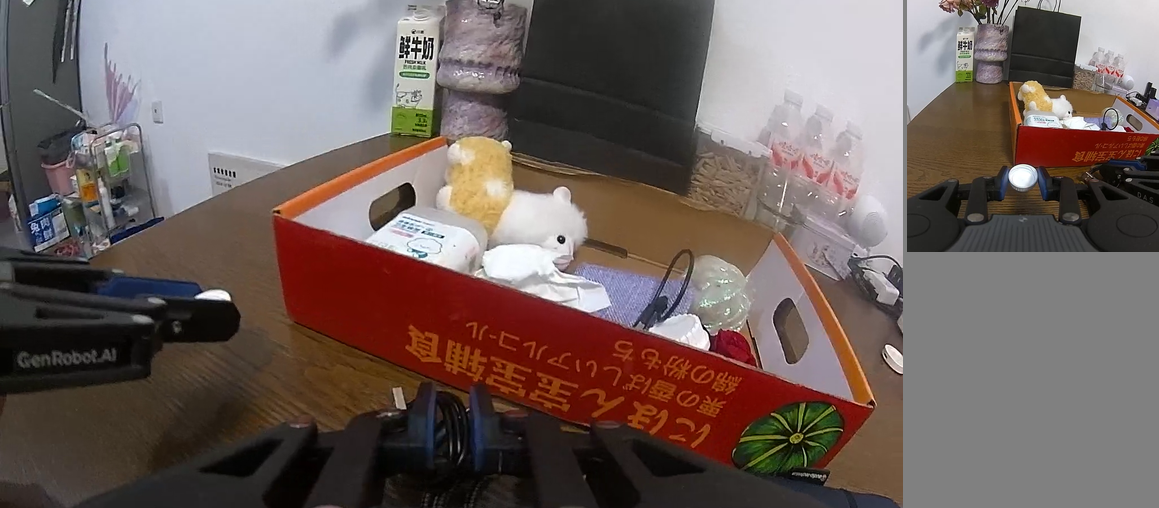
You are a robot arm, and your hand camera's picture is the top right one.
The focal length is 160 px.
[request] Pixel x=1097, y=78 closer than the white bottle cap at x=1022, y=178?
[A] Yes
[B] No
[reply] B
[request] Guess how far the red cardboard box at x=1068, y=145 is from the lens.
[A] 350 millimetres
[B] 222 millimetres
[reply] B
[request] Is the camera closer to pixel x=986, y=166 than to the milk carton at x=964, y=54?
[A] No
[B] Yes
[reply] B
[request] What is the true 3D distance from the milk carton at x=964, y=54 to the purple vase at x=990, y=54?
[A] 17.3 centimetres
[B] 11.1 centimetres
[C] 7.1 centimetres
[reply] B
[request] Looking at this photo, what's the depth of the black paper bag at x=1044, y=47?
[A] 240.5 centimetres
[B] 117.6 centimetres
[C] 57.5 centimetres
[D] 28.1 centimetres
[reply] C
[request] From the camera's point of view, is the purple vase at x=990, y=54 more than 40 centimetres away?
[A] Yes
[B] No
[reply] A
